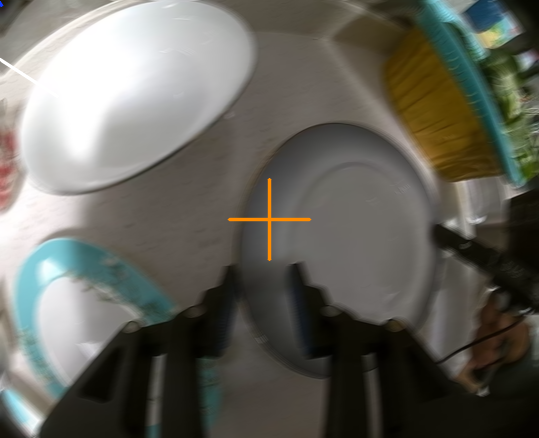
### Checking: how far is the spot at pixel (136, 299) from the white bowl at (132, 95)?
About 17.5 centimeters apart.

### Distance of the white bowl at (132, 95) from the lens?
13.9 centimeters, roughly.

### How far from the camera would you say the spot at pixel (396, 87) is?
I'd say 20.9 centimeters.

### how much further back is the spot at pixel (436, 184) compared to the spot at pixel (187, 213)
The spot at pixel (436, 184) is 8.6 centimeters farther back.

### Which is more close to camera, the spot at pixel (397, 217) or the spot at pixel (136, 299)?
The spot at pixel (136, 299) is nearer the lens.

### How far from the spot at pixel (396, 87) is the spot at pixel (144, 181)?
~31.5 centimeters

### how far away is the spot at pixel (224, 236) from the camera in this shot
Approximately 14.7 centimeters.

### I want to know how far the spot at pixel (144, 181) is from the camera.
Around 13.4 centimeters.

